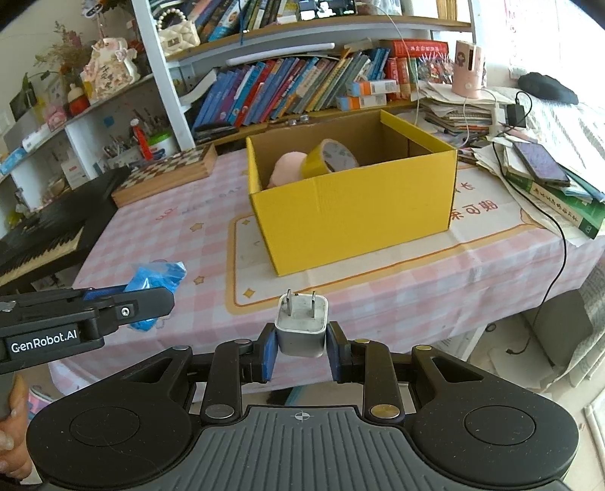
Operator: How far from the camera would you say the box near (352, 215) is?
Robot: 11.9 inches.
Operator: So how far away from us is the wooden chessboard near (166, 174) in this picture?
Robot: 24.1 inches.
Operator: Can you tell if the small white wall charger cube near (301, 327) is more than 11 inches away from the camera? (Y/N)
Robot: N.
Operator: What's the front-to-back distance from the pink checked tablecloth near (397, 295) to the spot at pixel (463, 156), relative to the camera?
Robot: 7.6 inches.
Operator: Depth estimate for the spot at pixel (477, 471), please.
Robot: 1.3 inches.
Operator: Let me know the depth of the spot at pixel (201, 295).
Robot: 13.6 inches.
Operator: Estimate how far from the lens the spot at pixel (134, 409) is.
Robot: 2.0 inches.
